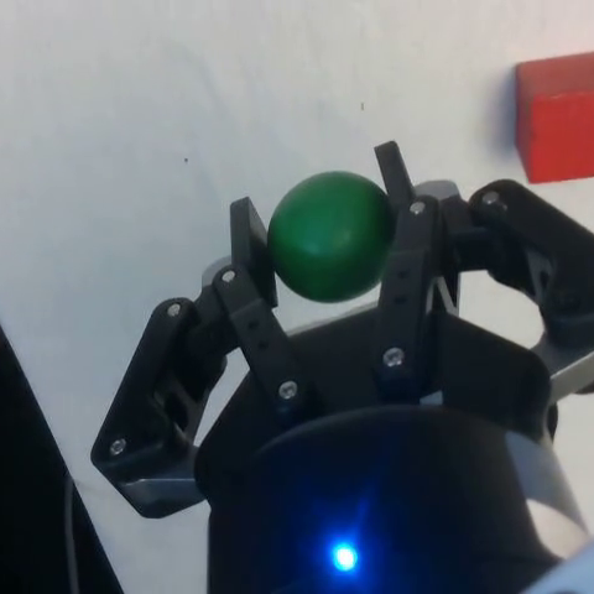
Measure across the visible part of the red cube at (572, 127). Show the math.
True span ≈ 6.5 cm
Edges: (571, 56), (573, 179)
Apparent span = sqrt((573 - 571)^2 + (179 - 56)^2) = 123 px
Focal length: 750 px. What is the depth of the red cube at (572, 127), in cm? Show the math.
Depth = focal length * true span / apparent span = 750 * 6.5 / 123 = 39.6 cm
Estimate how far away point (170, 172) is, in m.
0.48
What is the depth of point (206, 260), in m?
0.52
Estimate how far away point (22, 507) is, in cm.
142.5
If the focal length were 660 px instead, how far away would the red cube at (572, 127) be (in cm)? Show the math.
Depth = focal length * true span / apparent span = 660 * 6.5 / 123 = 34.9 cm
